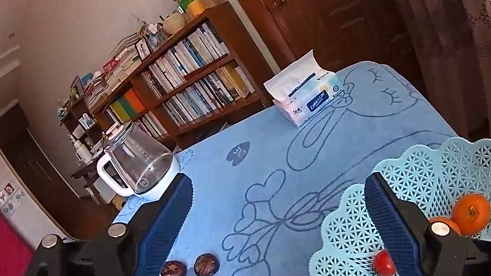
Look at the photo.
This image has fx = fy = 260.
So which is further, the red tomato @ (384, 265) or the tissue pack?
I'd go with the tissue pack.
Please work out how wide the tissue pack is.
Somewhere near 0.124 m.
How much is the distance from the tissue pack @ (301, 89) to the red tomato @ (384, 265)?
It's about 0.378 m.
